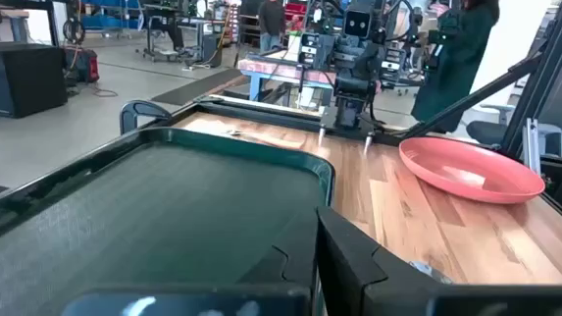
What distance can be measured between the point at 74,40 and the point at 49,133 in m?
1.796

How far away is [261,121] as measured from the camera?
2.523 feet

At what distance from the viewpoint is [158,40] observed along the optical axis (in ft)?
17.018

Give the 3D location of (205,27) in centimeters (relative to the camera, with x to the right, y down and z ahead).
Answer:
(-114.4, -197.0, 488.5)

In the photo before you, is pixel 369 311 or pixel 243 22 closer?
pixel 369 311

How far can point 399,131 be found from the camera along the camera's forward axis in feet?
2.463

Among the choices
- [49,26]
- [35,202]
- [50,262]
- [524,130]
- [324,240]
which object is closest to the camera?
[324,240]

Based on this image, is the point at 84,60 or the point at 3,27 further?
the point at 84,60

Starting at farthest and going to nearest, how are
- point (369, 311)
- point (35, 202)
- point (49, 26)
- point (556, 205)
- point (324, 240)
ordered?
point (49, 26) → point (556, 205) → point (35, 202) → point (324, 240) → point (369, 311)

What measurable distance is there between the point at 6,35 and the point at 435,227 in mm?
4411

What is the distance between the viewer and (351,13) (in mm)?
547

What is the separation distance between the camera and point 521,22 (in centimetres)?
317.5

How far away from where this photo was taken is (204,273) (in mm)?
306

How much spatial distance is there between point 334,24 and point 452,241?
0.436 meters

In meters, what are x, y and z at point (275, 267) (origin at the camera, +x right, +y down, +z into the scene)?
(-0.001, 0.022, 0.063)

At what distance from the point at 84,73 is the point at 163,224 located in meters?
4.276

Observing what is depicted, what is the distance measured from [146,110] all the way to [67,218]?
1.089 ft

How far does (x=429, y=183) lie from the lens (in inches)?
21.99

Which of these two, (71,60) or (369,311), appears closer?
(369,311)

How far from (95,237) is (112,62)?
5.548 meters

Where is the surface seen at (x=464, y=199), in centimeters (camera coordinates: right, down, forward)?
(30.7, 7.0, 51.8)

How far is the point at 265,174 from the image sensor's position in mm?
518

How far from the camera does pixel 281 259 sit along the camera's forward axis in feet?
0.218
